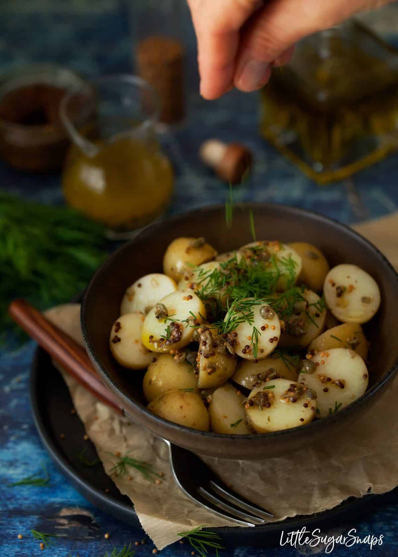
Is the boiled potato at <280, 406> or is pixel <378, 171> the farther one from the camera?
pixel <378, 171>
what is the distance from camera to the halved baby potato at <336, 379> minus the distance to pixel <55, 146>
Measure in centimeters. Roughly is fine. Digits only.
-32
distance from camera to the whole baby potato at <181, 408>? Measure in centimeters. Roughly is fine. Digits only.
57
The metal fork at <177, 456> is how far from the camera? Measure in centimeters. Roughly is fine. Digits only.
62
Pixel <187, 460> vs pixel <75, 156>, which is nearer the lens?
pixel <187, 460>
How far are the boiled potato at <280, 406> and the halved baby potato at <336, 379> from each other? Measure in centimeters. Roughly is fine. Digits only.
4
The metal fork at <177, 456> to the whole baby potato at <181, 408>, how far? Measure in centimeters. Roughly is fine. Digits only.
6
